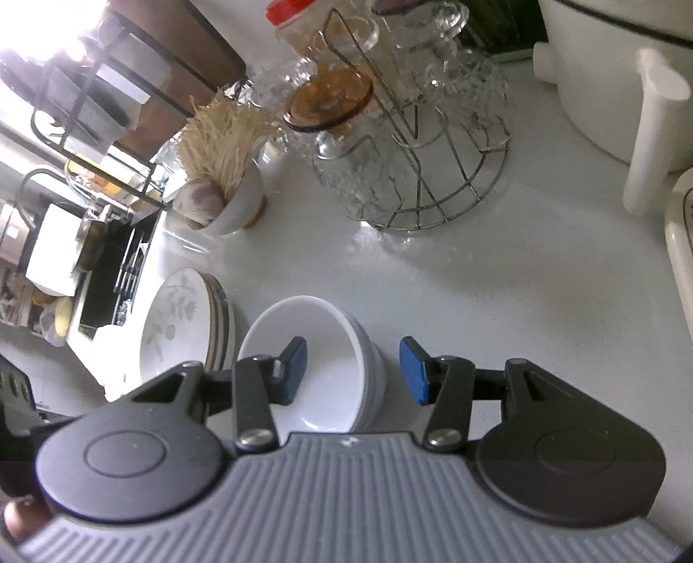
What distance is there between the counter at 497,276 and the spot at 586,329? [centimetres] Roughly is fine. Use a full sentence.
The counter at 497,276 and the spot at 586,329 sit about 8 cm from each other.

How much more distant from the viewpoint is the counter at 497,276 than the spot at 586,329? [centimetres] Roughly is fine. Use a full sentence.
Along the optical axis, the counter at 497,276 is offset behind the spot at 586,329 by 5 cm.

Which is nearer in depth, the spot at 475,261 or the spot at 341,54? Use a full sentence.
Of the spot at 341,54 and the spot at 475,261, the one nearer the lens is the spot at 341,54.

Checking: how far is the spot at 475,261 from the spot at 544,127? [centimetres] Roughly is fine. Use a full sentence.
The direct distance between the spot at 475,261 and the spot at 544,127 works out to 14 cm.

What's the depth to the spot at 540,341? [centimetres] Roughly is fine. Use a full sentence.
As far as I can tell, the spot at 540,341 is 18 cm from the camera.

What is the Euclidean distance between the spot at 540,341 and the spot at 502,133? [centimetres] Roughly is fine. Use a full sentence.
The segment joining the spot at 540,341 and the spot at 502,133 has a length of 18 cm.

Distance of the spot at 502,133 from camera < 40 cm? Write 1 for yes and 0 for no.
1

How far off is the spot at 451,206 from whoever took this picture? [centimetres] Roughly is fine. Use a full sentence.
The distance between the lens and the spot at 451,206 is 25 cm.

